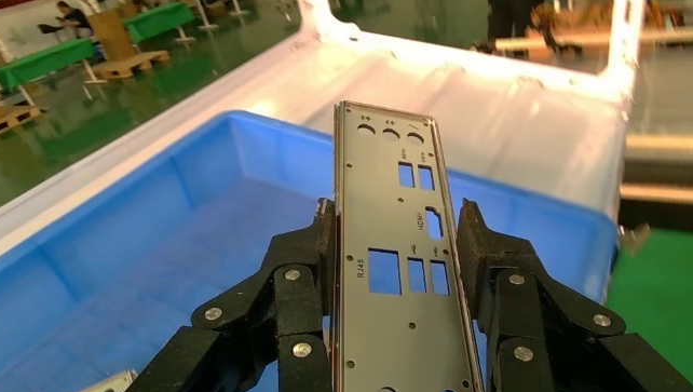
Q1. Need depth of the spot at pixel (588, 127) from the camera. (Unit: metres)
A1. 0.547 metres

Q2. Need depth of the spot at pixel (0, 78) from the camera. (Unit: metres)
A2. 3.986 metres

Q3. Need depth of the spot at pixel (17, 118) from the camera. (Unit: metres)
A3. 4.047 metres

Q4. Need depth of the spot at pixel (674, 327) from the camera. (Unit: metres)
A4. 0.623 metres

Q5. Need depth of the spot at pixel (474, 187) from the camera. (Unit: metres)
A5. 0.358 metres

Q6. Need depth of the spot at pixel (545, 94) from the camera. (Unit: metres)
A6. 0.623 metres

